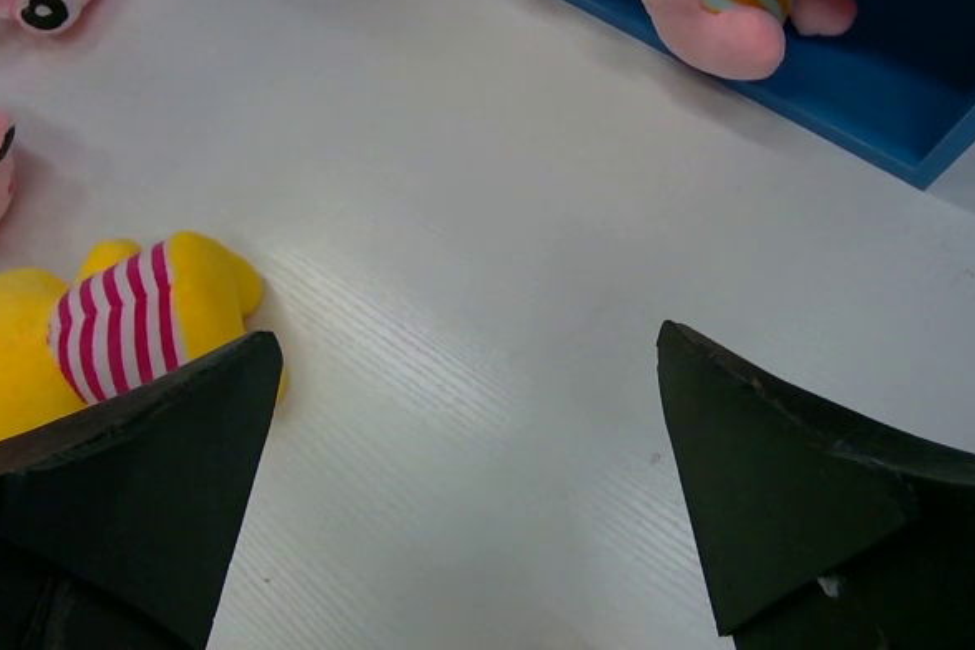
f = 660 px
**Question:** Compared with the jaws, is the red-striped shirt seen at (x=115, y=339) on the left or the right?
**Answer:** Should be left.

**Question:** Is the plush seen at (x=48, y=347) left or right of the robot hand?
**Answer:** Left, as far as I can tell.

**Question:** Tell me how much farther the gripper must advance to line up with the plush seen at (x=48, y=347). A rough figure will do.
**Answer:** Something like 8 centimeters.

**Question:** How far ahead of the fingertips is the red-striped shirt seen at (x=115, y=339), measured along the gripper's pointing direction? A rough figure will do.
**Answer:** Around 8 centimeters to go.

